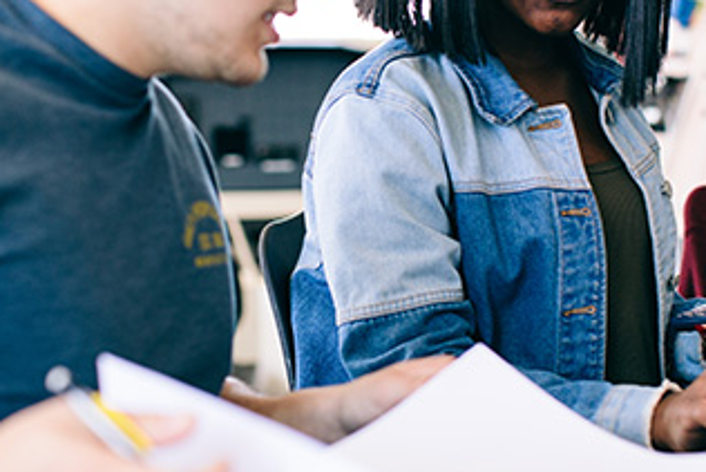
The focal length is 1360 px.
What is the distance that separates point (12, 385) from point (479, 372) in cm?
27

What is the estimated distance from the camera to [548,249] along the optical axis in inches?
52.2

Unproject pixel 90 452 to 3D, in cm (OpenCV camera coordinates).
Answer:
(-11, 9, 55)

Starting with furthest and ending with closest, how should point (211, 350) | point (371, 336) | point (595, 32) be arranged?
point (595, 32), point (371, 336), point (211, 350)

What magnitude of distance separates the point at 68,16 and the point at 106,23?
3 centimetres

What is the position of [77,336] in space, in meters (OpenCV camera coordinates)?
(-0.16, 0.06, 0.81)

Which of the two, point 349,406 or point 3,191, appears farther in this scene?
point 349,406

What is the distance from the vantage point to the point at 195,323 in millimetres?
929

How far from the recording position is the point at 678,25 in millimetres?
4165

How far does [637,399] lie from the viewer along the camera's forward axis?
3.64 feet

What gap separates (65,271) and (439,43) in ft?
2.18

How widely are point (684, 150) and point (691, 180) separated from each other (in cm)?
10

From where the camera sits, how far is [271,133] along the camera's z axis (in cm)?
493

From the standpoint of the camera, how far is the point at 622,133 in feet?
5.02

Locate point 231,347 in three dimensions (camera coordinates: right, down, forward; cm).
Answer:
(-9, 8, 100)

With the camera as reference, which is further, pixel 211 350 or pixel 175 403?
pixel 211 350

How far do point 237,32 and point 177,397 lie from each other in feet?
1.15

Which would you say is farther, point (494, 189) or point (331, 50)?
point (331, 50)

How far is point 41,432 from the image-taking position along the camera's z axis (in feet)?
1.85

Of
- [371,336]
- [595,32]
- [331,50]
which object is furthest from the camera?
[331,50]

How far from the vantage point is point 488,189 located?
1.32 m

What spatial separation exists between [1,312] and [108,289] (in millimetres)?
72

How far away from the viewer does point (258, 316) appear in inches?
190
